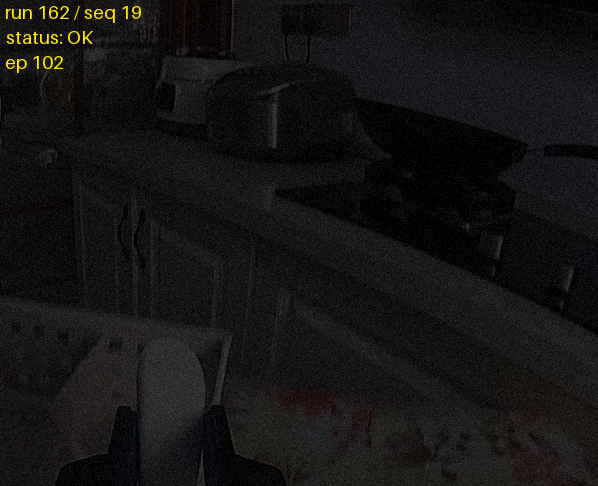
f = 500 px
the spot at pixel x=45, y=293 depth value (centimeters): 149.2
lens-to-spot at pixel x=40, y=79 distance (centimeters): 128.0
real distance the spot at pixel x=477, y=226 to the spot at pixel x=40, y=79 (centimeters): 123.4
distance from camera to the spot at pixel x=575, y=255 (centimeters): 71.3
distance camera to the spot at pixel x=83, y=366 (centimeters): 23.5
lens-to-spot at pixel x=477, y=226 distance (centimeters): 74.8
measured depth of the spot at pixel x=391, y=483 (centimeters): 36.7
